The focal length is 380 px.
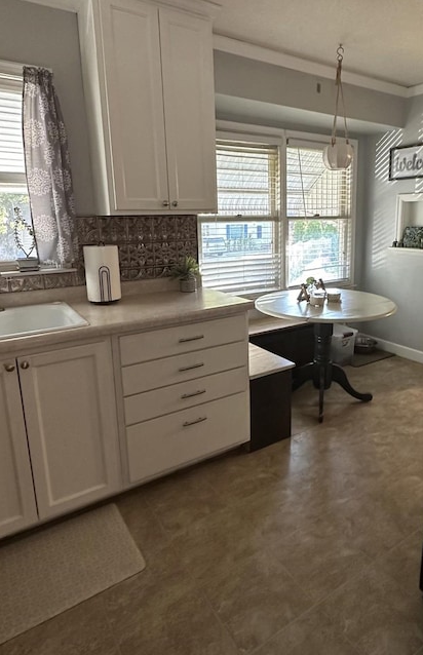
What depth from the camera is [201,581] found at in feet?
5.24

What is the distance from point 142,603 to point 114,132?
204 centimetres

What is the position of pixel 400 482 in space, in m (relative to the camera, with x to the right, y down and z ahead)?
(1.01, 0.80, 2.12)

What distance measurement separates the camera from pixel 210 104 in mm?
2083

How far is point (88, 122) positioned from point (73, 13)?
1.82ft

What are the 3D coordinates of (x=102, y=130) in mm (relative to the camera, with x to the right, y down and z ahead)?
(-557, -1014, 1859)

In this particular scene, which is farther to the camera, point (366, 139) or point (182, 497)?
point (366, 139)

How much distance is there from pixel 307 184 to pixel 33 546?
3356mm

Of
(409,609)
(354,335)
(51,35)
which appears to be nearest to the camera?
(409,609)

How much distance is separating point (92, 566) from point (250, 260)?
2434mm

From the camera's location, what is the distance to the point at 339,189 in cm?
376

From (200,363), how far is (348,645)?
3.87 feet

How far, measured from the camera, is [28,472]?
1.68m

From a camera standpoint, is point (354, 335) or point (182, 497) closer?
point (182, 497)

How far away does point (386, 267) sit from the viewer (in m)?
3.86

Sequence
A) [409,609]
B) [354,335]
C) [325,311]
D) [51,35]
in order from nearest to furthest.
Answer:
[409,609] → [51,35] → [325,311] → [354,335]

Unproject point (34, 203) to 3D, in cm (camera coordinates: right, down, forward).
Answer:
(-95, -68, 199)

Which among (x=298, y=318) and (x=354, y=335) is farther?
(x=354, y=335)

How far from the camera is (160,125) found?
196 cm

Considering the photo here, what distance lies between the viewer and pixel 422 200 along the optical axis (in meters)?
3.43

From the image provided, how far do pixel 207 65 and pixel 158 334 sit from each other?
154cm

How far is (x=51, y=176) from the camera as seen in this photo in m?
1.96

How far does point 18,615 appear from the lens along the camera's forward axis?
149 centimetres
